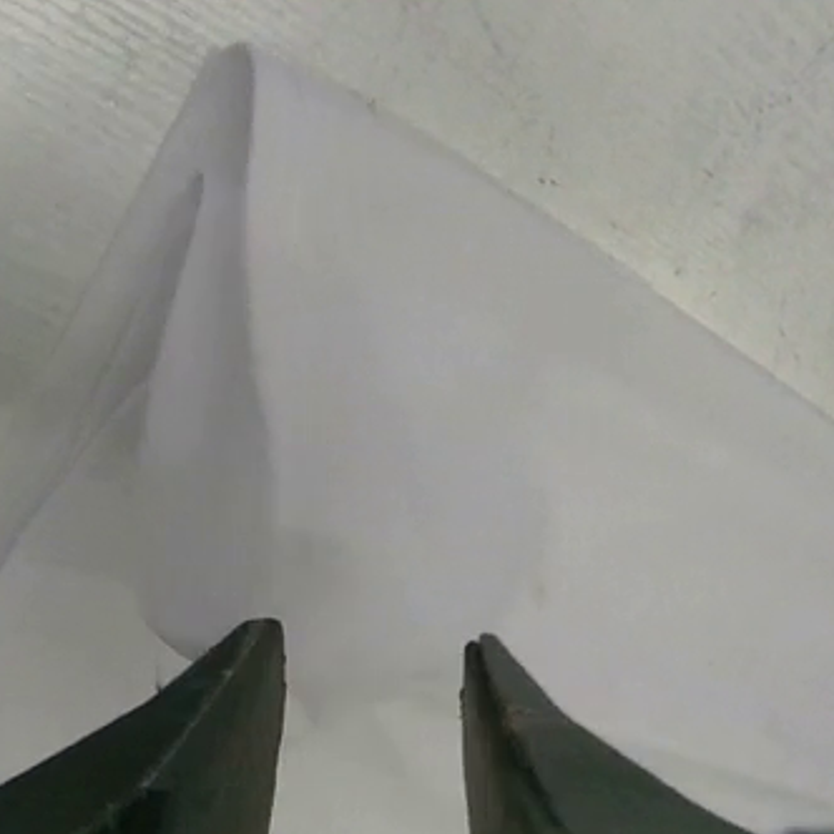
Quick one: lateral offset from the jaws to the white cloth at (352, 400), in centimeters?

Left: 0.9 cm.

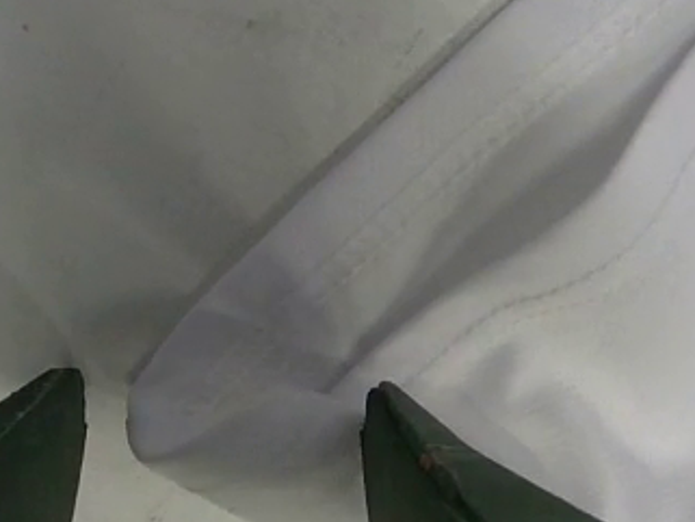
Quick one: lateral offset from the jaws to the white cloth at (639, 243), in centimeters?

Right: 7.1 cm.

